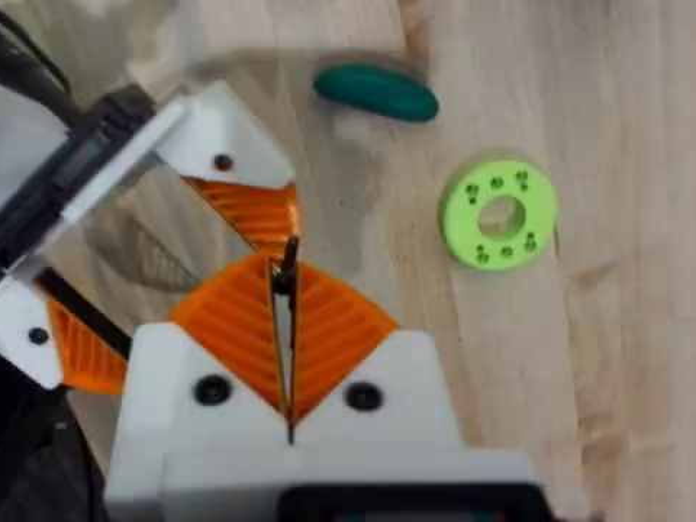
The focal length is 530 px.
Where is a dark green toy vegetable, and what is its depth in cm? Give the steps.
Pixel: (377, 90)
Edges: (314, 74), (438, 105)
Size in the image = √((438 - 314)² + (105 - 74)²) = 128 px
Physical size ≈ 9.1 cm
Depth = focal length × physical size / size in the image = 530 × 9.1 / 128 = 37.7 cm
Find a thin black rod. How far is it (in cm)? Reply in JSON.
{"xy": [286, 276], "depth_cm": 18.2}
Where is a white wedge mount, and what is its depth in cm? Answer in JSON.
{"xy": [224, 147], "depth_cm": 23.0}
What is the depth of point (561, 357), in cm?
47.7
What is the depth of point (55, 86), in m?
0.24
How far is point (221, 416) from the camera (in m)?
0.13
